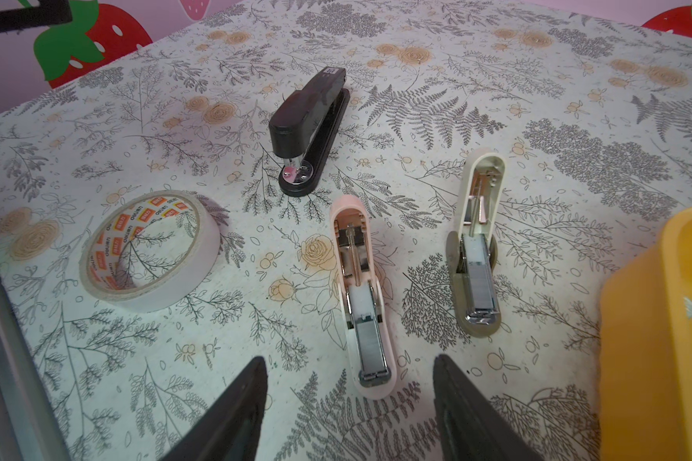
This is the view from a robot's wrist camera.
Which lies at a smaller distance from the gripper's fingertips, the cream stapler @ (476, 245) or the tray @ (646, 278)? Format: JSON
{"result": "cream stapler"}
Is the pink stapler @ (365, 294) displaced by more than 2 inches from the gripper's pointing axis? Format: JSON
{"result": false}
